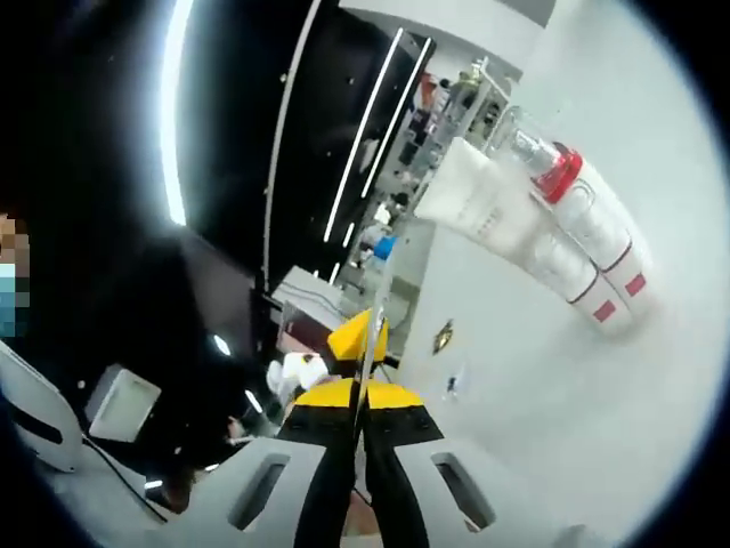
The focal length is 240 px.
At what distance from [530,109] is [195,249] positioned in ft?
3.475

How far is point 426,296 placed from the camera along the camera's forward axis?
29.78 inches

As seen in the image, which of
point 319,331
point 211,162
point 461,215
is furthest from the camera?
point 211,162

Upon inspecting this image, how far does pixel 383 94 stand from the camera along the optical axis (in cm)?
407.1

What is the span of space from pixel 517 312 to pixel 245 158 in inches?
118.11

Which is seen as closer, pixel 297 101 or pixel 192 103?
pixel 192 103

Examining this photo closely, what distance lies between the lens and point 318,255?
5771 mm

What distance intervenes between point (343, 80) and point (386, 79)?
1.478 m

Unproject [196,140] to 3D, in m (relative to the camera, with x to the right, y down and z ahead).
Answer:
(-1.567, -1.284, 1.652)

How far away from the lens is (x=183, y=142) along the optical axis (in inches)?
59.56

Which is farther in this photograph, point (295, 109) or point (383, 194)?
point (383, 194)

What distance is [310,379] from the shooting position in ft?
0.696

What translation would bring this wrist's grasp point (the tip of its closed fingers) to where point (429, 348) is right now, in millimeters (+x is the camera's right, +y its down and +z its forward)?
(141, 108, 379)

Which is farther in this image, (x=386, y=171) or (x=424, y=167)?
(x=386, y=171)

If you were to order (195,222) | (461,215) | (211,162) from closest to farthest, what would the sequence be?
(461,215), (211,162), (195,222)

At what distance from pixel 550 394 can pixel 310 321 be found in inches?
25.34

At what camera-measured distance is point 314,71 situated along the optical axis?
2.259 m

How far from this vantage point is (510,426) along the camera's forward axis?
0.173 metres

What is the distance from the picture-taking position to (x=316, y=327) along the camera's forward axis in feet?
2.338

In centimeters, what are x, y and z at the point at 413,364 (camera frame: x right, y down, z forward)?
(12.7, 21.5, 54.6)

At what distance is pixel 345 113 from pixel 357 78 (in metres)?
0.717

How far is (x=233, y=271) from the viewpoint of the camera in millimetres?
565

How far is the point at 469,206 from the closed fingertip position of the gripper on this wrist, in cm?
11.5

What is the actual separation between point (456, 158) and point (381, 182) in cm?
561.3

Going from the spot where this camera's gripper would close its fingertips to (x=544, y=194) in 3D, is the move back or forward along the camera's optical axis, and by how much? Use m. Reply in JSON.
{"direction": "back", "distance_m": 0.022}

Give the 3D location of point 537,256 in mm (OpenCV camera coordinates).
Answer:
(96, -10, 105)

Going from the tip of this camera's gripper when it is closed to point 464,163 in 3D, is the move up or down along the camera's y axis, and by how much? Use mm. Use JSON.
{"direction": "up", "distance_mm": 123}
